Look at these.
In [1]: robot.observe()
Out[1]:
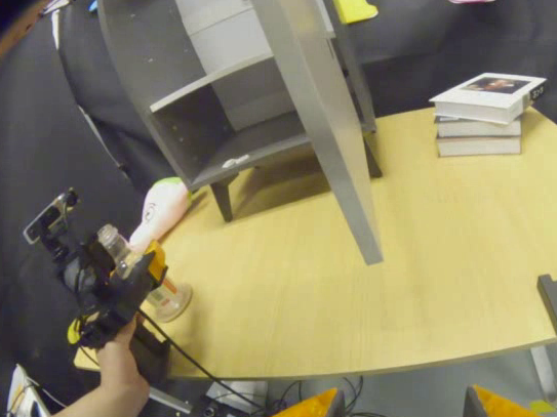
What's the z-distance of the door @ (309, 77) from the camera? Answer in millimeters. 161
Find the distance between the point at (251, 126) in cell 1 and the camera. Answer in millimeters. 787
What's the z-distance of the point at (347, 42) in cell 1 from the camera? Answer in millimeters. 454
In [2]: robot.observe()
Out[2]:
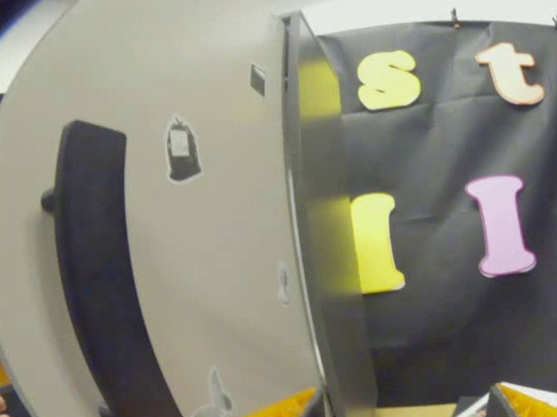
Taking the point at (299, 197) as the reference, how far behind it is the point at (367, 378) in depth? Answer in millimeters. 120
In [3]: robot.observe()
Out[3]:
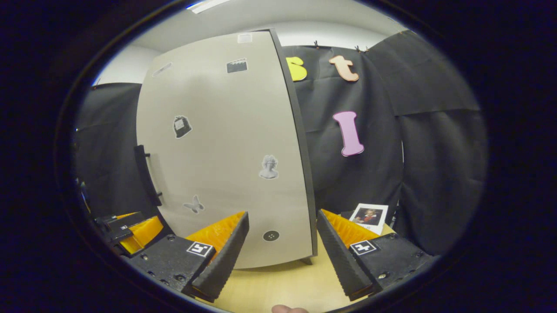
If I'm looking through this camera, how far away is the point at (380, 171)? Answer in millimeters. 688
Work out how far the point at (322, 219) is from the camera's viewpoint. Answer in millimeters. 122
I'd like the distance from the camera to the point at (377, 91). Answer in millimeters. 626
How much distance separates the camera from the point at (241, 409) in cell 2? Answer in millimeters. 222
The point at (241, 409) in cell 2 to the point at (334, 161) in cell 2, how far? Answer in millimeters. 488
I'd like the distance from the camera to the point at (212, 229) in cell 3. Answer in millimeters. 94
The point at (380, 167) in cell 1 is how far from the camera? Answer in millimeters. 596
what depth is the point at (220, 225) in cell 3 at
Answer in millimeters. 103
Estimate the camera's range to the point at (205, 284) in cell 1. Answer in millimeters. 555
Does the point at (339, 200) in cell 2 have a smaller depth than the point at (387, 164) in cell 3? yes
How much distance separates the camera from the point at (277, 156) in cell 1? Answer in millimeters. 554
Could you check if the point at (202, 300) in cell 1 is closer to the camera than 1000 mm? yes
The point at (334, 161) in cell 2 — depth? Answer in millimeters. 598
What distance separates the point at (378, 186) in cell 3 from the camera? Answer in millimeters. 700
